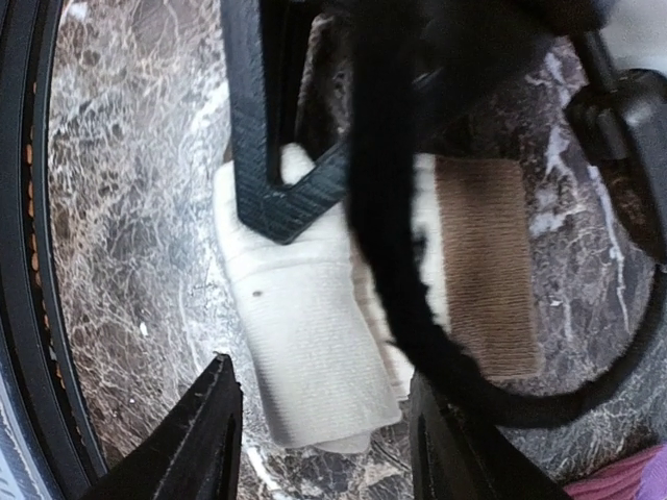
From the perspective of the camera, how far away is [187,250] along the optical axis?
11.8 centimetres

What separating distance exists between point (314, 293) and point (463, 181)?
0.061 meters

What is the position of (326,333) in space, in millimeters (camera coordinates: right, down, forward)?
(1, 22, 91)

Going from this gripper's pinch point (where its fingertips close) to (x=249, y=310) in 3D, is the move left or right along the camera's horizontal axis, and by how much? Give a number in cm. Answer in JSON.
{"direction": "left", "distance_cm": 2.1}

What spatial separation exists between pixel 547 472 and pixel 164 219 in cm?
19.9

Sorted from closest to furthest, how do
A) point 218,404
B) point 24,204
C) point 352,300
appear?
point 218,404 < point 352,300 < point 24,204

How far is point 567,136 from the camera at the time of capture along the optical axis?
111 millimetres

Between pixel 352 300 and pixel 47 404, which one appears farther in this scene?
pixel 47 404

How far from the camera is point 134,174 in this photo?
116 mm

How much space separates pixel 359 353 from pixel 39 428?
173 millimetres

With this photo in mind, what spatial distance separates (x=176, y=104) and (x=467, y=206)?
107mm

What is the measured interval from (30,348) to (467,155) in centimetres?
20.2

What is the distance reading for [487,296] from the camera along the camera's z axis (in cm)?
11.1

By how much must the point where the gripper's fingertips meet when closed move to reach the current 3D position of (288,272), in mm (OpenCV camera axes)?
(-10, -24, 13)

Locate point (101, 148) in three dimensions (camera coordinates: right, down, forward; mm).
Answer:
(-85, -39, 115)

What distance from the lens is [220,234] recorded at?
0.322 ft

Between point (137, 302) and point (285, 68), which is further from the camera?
point (137, 302)

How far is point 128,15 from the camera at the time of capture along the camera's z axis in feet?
0.362

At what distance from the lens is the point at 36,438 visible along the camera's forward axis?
0.424 feet

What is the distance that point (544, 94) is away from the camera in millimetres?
110

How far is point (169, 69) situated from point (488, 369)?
0.526ft

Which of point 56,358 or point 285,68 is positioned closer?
point 285,68

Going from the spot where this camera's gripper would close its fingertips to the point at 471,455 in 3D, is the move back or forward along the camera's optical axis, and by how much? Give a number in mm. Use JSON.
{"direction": "back", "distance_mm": 34}

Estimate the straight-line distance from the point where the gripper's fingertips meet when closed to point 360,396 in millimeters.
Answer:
15

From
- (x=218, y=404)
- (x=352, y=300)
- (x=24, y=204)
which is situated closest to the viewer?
(x=218, y=404)

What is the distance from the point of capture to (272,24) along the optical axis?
6.1cm

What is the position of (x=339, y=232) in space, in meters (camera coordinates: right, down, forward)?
(0.004, -0.005, 0.097)
